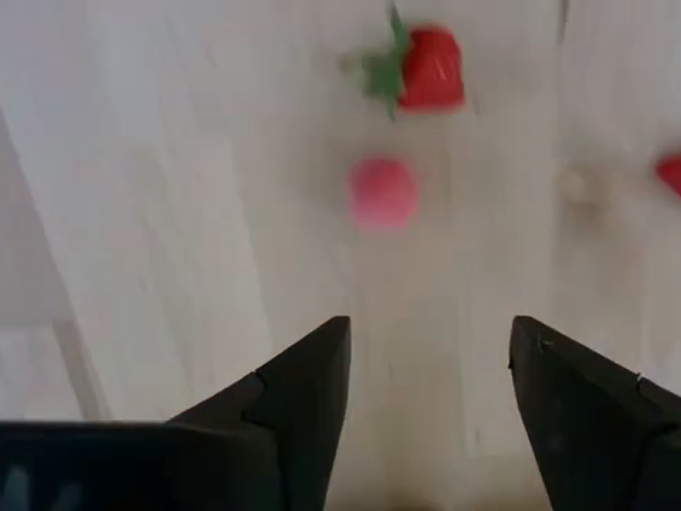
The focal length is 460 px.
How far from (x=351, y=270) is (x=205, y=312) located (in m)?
0.074

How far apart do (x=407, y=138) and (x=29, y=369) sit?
0.219m

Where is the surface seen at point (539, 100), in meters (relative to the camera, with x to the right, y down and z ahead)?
(0.085, -0.066, 0.187)

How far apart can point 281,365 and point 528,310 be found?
0.170 meters

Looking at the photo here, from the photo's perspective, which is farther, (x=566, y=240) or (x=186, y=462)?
(x=566, y=240)

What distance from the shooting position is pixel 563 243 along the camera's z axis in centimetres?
20.5

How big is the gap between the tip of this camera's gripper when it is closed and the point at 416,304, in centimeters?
11.3

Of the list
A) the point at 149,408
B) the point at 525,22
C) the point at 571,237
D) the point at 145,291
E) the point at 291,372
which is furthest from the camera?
the point at 149,408

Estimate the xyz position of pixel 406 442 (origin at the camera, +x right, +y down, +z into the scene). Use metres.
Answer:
(0.036, 0.101, 0.246)

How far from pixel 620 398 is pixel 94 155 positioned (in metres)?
0.216

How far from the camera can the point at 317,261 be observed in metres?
0.217

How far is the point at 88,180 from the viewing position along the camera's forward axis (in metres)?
0.212

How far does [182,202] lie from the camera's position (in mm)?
212

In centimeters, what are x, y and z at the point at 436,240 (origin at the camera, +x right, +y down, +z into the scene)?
(4.5, -0.7, 21.0)

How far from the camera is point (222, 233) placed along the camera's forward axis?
216 mm

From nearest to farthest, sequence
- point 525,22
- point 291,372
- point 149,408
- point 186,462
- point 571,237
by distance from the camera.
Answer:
point 186,462 < point 291,372 < point 525,22 < point 571,237 < point 149,408

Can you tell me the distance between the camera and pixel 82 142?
20.7cm

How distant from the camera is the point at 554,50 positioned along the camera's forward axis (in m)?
0.181

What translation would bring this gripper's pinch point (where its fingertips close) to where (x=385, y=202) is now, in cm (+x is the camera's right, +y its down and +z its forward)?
(-0.4, -4.1, 7.4)

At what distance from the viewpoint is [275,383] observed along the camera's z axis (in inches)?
2.88

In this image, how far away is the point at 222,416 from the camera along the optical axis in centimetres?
6.4

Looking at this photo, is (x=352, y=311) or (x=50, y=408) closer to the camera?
(x=352, y=311)

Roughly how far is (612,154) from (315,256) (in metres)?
0.141

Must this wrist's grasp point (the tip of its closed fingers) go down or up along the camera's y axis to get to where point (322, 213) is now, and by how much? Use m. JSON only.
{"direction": "up", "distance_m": 0.039}

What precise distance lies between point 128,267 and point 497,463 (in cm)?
21.7

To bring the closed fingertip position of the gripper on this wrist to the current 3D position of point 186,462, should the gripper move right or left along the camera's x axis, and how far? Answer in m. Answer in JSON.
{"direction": "left", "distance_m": 0.035}

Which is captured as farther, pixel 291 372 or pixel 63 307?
pixel 63 307
